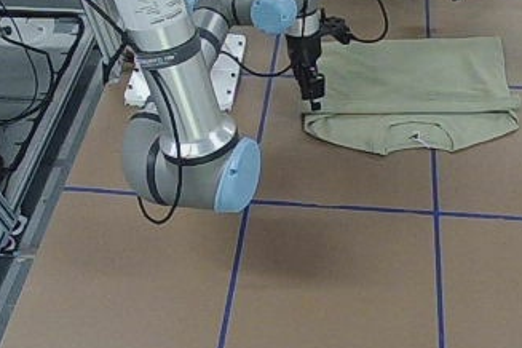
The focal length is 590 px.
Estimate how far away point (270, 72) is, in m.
1.474
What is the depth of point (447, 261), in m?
1.170
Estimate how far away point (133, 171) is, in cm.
90.7
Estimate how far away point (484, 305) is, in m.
1.115
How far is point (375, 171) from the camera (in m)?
1.301
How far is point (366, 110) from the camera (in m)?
1.395
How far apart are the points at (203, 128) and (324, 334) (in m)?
0.454
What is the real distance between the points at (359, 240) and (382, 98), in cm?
41.3
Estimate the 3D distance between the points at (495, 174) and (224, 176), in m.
0.684
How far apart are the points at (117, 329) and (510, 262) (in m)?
0.763
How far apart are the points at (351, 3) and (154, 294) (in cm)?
100.1
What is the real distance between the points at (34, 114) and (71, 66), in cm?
29.5
